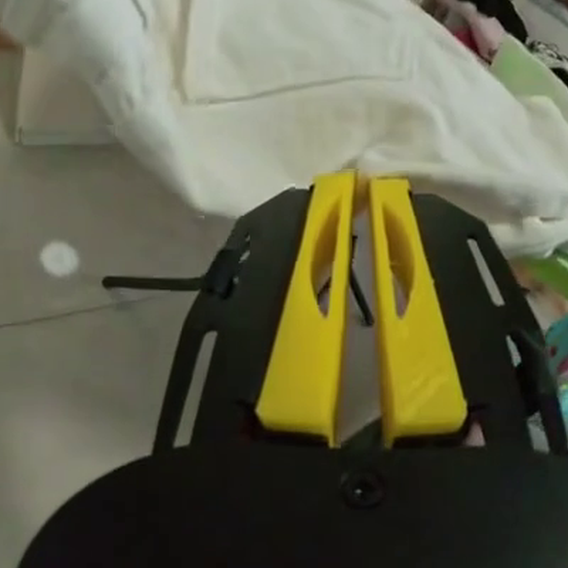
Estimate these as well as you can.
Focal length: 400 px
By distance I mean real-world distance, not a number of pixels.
d(the point at x=0, y=63, the point at x=453, y=17) = 1.917 m
measured distance the point at x=486, y=24 to the point at x=46, y=435 = 2.015 m
far object the point at x=63, y=303 vs the point at x=486, y=24 = the point at x=486, y=24
depth order the point at x=46, y=435 vs the point at x=145, y=249 - farther = the point at x=145, y=249
